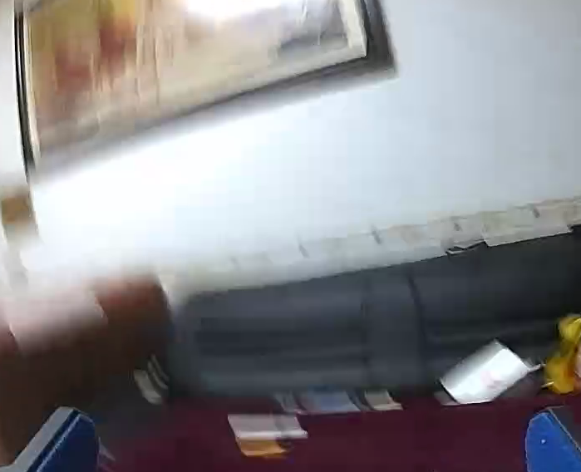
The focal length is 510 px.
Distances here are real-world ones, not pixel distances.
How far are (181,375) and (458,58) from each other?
4.896 ft

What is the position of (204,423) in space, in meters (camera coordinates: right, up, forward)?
(-0.154, -0.331, 0.863)

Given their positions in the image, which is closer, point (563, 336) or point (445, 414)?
point (445, 414)

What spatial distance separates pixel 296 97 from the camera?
6.123 ft

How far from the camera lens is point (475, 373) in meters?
1.36

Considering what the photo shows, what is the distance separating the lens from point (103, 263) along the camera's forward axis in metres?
2.26

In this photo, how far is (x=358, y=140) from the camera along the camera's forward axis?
1808mm

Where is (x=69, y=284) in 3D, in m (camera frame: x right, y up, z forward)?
(-1.084, -0.226, 2.349)

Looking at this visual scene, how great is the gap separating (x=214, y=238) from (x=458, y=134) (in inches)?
40.16

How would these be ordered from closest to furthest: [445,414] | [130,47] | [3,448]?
[445,414]
[3,448]
[130,47]

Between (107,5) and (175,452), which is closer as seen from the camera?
(175,452)

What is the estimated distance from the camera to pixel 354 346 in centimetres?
160.8

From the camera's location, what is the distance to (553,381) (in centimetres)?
122.7

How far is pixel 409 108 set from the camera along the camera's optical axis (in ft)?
5.68

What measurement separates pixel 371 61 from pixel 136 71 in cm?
102.0

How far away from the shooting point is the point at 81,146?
2.23m

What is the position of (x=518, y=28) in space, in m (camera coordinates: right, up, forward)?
(0.777, 0.729, 1.552)

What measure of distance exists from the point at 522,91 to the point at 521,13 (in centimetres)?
28.6

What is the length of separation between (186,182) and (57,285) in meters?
0.93

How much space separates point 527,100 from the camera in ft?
5.18

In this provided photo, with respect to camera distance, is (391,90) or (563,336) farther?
(391,90)

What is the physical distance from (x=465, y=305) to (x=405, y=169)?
533 mm

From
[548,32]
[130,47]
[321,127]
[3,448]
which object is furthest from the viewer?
[130,47]
